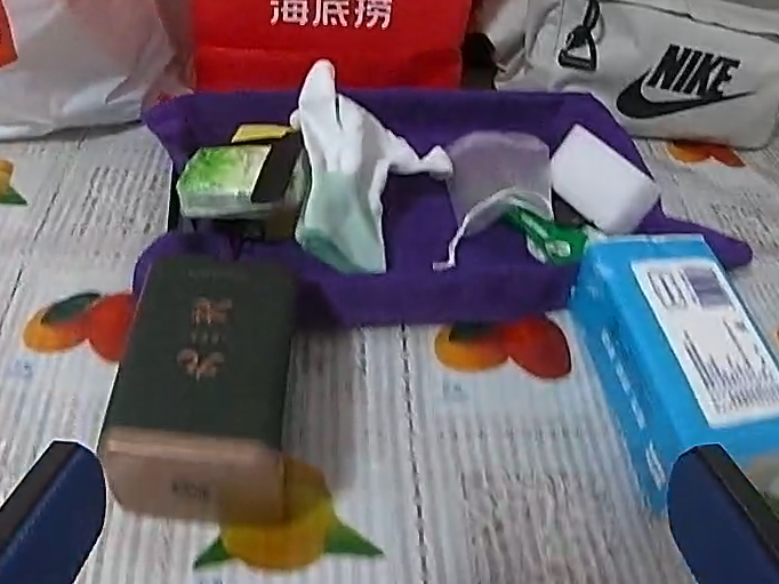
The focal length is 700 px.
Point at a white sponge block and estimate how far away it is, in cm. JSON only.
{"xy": [592, 177], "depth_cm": 47.1}
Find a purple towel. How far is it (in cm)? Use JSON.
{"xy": [497, 280], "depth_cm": 40.7}
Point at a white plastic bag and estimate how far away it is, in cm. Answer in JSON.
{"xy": [8, 13], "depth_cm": 41.3}
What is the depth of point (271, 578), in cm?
29.2
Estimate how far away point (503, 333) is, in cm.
41.9
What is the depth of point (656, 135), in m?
0.611
